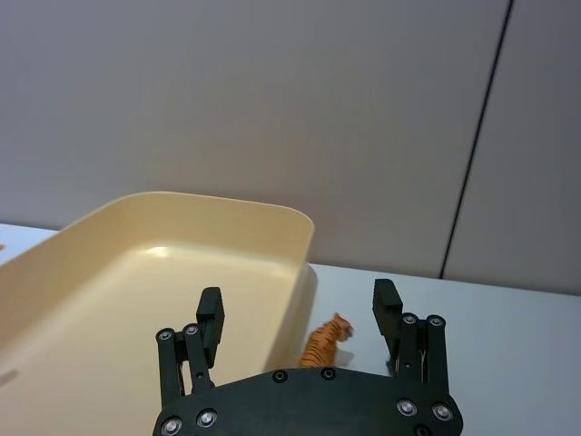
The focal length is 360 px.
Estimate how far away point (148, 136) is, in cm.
42.7
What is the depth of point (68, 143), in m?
0.453
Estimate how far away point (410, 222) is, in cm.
41.4
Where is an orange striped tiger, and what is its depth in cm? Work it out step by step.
Pixel: (320, 351)
Opposite edges: (310, 335), (336, 350)
Span in the image = √((336 - 310)² + (350 - 335)²) = 30 px
Real span ≈ 2.4 cm
Depth = focal length · real span / span in the image = 360 · 2.4 / 30 = 28.8 cm
